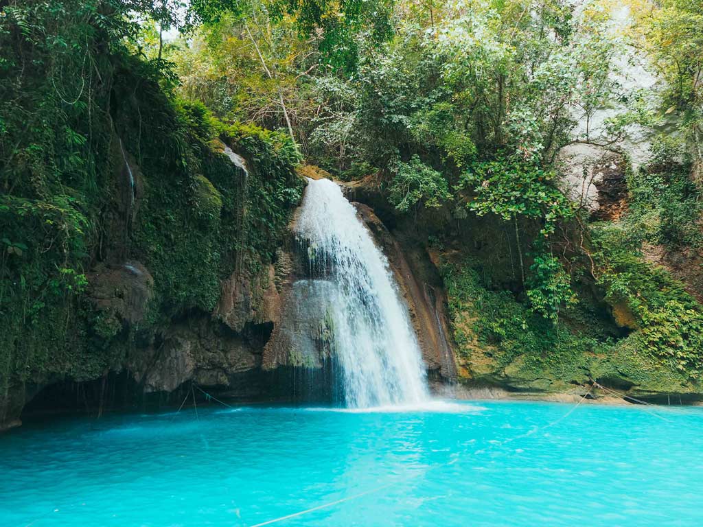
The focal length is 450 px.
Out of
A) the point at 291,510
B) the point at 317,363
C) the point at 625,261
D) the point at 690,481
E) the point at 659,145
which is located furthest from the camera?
the point at 659,145

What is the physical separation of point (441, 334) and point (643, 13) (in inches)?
574

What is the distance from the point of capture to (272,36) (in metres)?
18.5

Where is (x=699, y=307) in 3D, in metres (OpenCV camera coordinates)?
(9.35, 1.17, 11.97)

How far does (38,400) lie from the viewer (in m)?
9.57

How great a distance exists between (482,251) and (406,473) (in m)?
9.28

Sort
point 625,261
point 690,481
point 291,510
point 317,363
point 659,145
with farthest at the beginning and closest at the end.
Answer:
point 659,145 > point 625,261 > point 317,363 > point 690,481 > point 291,510

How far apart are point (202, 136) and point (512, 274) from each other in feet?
31.2

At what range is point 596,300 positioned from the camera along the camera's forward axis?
1276cm

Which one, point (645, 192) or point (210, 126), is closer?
point (210, 126)

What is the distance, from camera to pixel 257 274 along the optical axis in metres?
10.7

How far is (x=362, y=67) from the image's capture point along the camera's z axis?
44.1ft

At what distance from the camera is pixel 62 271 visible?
633 cm

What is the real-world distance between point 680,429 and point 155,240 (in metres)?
10.7

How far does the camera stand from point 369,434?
301 inches

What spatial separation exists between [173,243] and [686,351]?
41.3 feet

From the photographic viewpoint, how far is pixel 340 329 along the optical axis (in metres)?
10.6

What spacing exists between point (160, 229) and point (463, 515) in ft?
24.4

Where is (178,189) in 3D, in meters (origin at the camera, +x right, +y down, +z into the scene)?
(-3.58, -1.52, 9.19)

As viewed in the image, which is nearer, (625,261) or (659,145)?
(625,261)

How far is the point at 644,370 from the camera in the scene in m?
11.3

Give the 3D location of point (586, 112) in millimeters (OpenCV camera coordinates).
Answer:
(6988, -4499, 13234)

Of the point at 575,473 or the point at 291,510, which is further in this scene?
the point at 575,473
